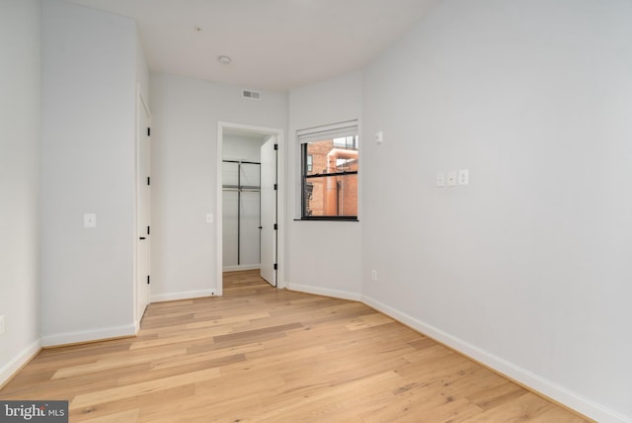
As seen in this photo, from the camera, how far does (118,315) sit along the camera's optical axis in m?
2.56

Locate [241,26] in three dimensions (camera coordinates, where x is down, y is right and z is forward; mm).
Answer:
(-1765, -711, 2715)

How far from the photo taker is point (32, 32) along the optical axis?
2.21 metres

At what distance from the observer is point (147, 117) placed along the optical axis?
11.0ft

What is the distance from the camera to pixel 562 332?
1.70 meters

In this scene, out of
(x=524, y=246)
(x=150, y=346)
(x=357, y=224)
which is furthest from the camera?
(x=357, y=224)

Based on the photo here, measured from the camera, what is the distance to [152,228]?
354 cm

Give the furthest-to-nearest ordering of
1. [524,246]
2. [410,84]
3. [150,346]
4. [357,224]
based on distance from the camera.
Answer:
[357,224] → [410,84] → [150,346] → [524,246]

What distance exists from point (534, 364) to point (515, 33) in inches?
85.8

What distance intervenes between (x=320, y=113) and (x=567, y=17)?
103 inches

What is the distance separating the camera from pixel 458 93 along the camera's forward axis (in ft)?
7.68

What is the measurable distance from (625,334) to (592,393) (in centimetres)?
39

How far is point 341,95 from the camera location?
3725 millimetres

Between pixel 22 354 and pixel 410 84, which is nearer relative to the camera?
pixel 22 354

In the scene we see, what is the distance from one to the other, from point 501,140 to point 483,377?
1655 mm

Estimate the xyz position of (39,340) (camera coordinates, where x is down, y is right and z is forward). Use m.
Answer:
(1.04, -2.24, 2.31)

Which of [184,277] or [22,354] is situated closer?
[22,354]

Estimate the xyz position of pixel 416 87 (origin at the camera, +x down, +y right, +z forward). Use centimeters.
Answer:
(-121, 98, 278)

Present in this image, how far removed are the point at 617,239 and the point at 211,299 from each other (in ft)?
12.4

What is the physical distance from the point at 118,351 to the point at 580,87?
12.1ft

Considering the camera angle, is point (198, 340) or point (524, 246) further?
point (198, 340)

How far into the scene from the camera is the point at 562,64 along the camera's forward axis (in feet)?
5.55

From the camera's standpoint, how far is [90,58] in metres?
2.48
